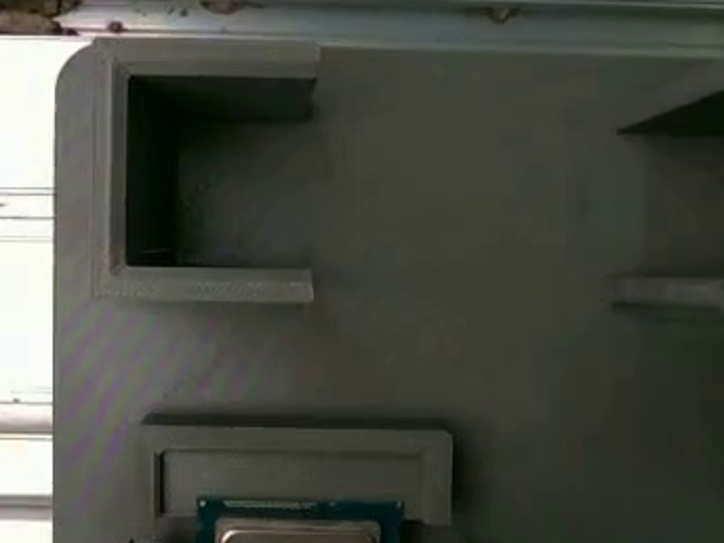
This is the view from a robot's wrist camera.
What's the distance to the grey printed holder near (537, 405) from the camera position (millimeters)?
167 mm or so.
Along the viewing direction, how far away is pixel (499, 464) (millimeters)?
Roughly 166 mm.
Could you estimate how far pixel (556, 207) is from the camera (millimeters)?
Maybe 166 mm.
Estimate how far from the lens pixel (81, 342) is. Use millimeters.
Around 155 mm.
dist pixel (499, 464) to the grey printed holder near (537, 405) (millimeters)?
Close to 14 mm.
